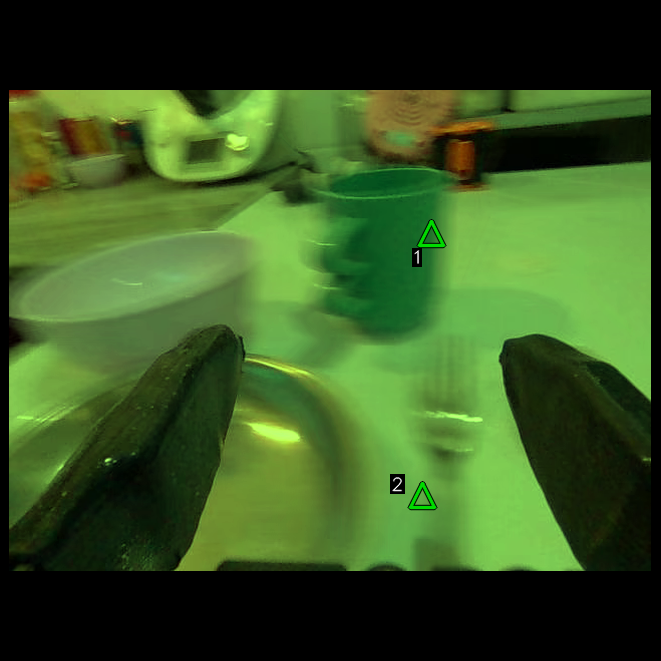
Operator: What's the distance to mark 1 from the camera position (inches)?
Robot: approximately 9.1 inches
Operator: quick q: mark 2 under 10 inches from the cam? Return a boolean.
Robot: true
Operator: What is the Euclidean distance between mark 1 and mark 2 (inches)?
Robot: approximately 5.4 inches
